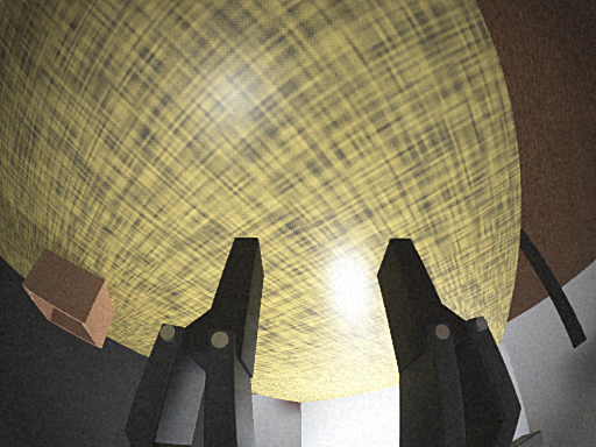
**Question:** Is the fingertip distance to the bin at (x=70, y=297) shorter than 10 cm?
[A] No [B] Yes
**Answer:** A

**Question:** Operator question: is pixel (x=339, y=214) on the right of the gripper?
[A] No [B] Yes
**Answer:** B

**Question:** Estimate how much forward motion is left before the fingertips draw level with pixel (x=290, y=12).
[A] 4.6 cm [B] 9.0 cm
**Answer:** A

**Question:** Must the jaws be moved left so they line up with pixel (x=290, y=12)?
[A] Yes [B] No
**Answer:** A

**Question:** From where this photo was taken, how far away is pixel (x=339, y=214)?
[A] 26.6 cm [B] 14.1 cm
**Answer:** B

